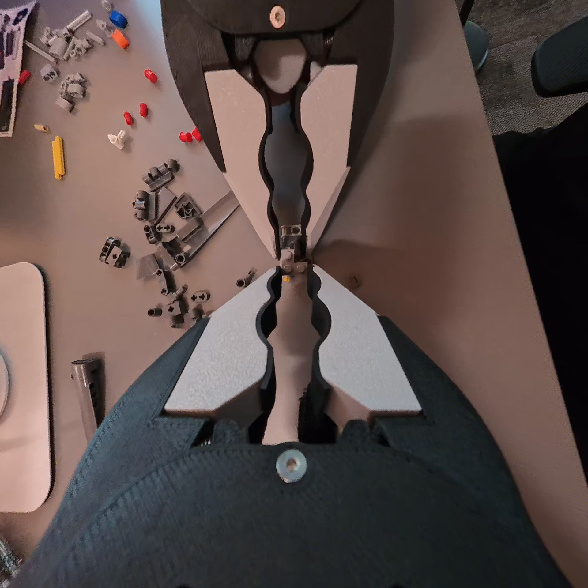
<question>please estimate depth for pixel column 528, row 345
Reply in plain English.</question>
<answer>It's 14.6 centimetres away.</answer>
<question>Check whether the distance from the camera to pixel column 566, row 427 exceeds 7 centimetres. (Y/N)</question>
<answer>Y</answer>
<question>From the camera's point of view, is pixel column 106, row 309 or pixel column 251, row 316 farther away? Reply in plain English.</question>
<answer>My answer is pixel column 106, row 309.</answer>
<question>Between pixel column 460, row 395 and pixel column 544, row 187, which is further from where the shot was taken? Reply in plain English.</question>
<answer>Probably pixel column 544, row 187.</answer>
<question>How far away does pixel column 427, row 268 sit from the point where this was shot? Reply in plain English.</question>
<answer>Roughly 16.2 centimetres from the viewpoint.</answer>
